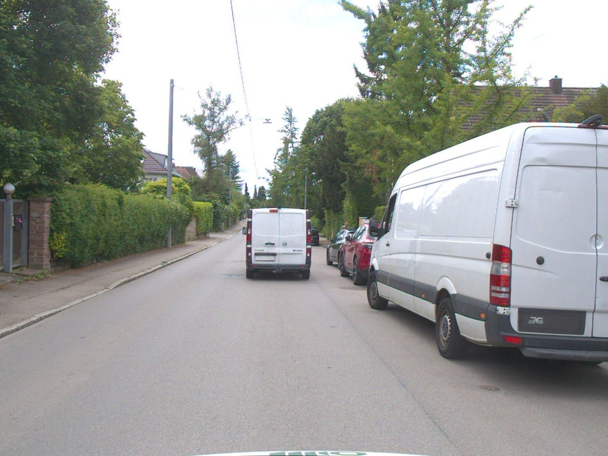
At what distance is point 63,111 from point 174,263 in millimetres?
8619

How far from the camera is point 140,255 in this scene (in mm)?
25691

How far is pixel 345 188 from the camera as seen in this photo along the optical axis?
41730 mm

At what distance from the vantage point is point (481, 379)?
21.1 feet

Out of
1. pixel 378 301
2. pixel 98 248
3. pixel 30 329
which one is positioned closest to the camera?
pixel 30 329

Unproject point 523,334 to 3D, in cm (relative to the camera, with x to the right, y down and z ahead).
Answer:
(214, 99, 607)

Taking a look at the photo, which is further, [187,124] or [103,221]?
[187,124]

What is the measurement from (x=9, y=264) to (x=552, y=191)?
1256 cm

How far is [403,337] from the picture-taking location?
8535mm

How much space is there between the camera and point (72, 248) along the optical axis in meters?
16.7

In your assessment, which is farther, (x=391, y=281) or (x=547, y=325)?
(x=391, y=281)

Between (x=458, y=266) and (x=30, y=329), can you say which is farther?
(x=30, y=329)

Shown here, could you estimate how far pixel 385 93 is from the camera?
82.0 ft

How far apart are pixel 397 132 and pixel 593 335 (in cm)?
1902

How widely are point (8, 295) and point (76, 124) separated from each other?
7.86 m

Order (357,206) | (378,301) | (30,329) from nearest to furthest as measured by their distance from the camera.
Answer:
(30,329) → (378,301) → (357,206)

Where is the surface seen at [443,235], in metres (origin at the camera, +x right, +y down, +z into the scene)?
(1.80, 0.09, 7.98)

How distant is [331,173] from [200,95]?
33.5m

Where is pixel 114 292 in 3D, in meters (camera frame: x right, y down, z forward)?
(-4.43, 1.42, 14.21)

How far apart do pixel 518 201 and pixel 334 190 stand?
43792 millimetres

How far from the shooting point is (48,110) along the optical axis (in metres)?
15.4

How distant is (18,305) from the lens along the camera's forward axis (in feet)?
35.6

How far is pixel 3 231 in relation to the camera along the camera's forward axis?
46.6 feet
